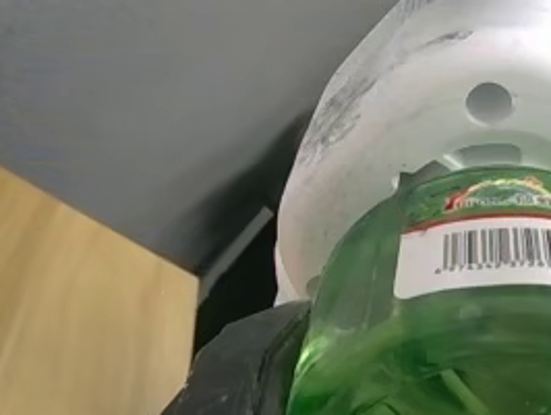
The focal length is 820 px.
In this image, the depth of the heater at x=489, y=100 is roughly 10.0 cm.
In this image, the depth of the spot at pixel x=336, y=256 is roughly 9.2 cm.
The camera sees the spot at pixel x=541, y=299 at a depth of 6.7 cm.
